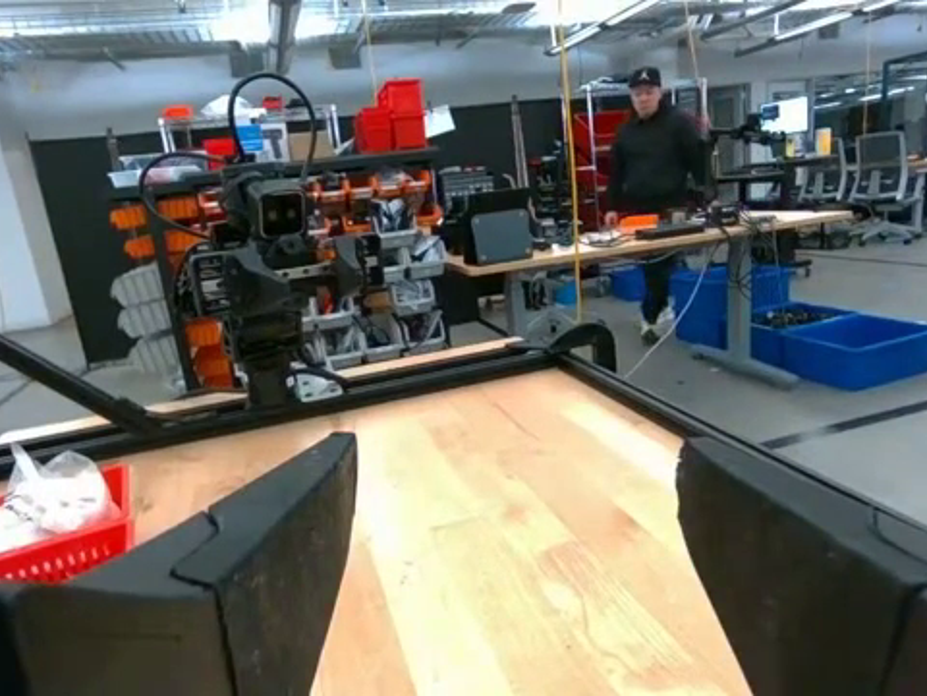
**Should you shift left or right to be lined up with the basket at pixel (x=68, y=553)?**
left

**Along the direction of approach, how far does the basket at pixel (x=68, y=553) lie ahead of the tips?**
0.243 metres

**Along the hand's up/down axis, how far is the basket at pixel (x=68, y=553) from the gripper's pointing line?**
0.214 metres down

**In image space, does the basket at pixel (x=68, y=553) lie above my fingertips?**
no

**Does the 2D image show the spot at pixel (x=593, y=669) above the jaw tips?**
no

